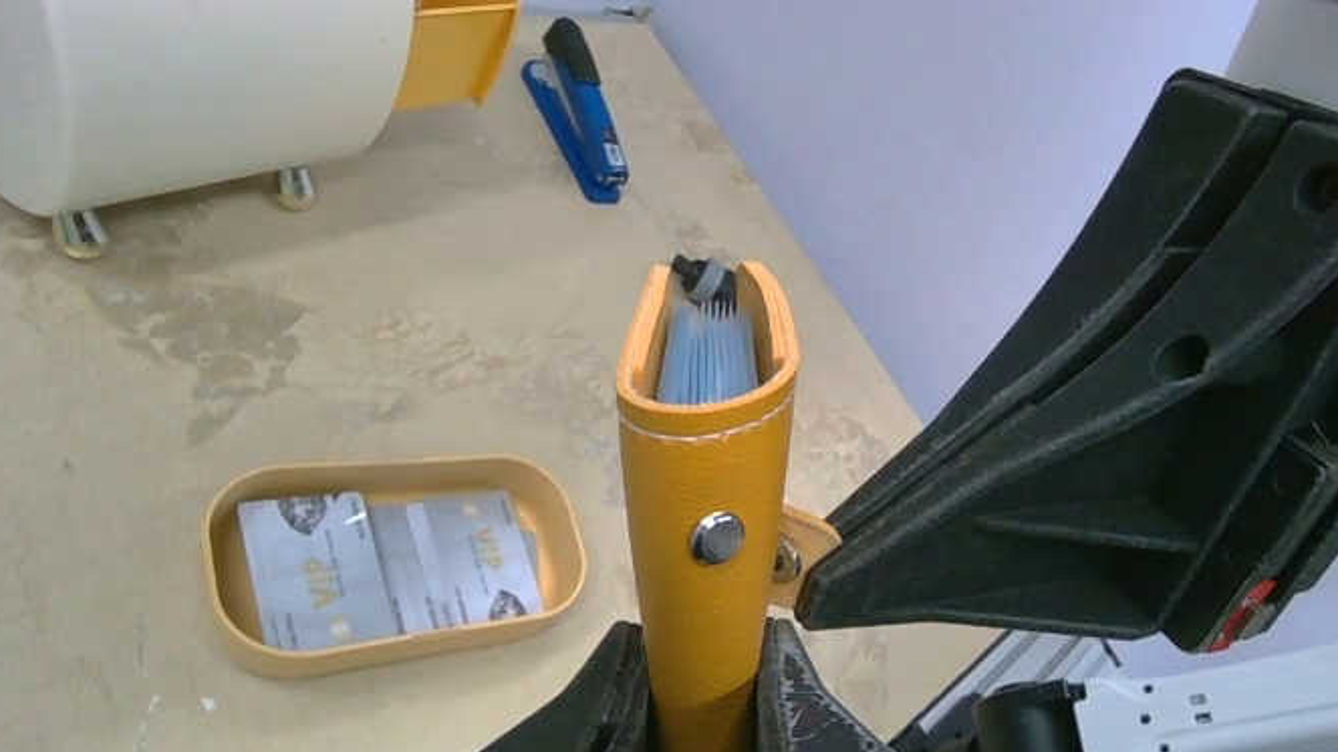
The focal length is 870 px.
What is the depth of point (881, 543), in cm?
15.8
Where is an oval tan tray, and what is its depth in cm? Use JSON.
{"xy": [397, 482], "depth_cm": 48.8}
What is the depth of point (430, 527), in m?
0.50
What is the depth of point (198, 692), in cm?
40.4
